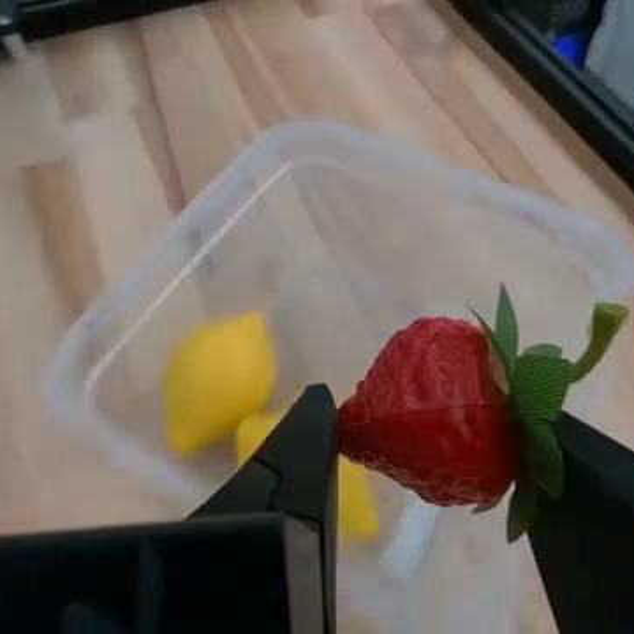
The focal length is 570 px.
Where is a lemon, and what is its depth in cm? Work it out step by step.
Position in the image: (221, 377)
Edges: (163, 397), (276, 367)
Apparent span = √((276 − 163)² + (397 − 367)²) = 117 px
True span ≈ 4.5 cm
Distance = focal length × true span / apparent span = 570 × 4.5 / 117 = 21.9 cm
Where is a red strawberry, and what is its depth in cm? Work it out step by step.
Position in the image: (427, 430)
Edges: (371, 368), (517, 450)
Apparent span = √((517 − 371)² + (450 − 368)²) = 167 px
True span ≈ 2.9 cm
Distance = focal length × true span / apparent span = 570 × 2.9 / 167 = 9.9 cm
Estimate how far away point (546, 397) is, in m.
0.090
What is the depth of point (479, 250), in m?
0.309
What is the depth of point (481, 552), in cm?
22.5
